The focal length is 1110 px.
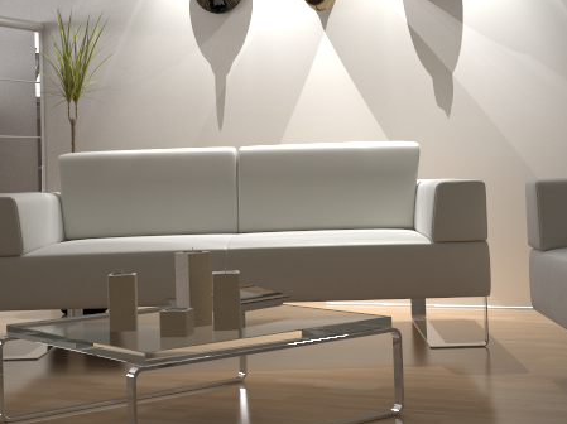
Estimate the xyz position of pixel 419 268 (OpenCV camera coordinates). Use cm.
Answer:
(46, 19, 374)

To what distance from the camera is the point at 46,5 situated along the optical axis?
5.96 m

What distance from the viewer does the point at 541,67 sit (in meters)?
4.78

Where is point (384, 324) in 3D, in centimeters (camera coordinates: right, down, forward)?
(25, 28, 283)

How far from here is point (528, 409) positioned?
9.42 ft

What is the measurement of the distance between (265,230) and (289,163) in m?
0.28

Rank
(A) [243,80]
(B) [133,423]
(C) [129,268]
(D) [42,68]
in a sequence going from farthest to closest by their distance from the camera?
1. (D) [42,68]
2. (A) [243,80]
3. (C) [129,268]
4. (B) [133,423]

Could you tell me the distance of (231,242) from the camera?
3.85 meters

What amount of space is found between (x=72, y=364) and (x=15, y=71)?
2.72 metres

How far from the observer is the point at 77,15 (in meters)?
5.87

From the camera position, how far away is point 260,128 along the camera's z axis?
541 centimetres

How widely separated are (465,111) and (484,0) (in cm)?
50

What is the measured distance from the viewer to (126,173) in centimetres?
441

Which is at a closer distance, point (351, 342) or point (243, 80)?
point (351, 342)

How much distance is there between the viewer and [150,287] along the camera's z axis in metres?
3.77

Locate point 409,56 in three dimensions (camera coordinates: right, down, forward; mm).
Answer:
(580, -718, 5045)

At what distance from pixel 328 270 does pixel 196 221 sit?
2.65 ft

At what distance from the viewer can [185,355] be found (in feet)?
8.05

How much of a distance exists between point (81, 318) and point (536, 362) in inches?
57.1

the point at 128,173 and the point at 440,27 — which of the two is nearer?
the point at 128,173

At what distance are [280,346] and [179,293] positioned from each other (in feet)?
1.05

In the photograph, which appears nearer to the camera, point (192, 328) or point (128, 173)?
point (192, 328)

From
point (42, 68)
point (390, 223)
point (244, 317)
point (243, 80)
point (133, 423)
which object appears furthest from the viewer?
point (42, 68)
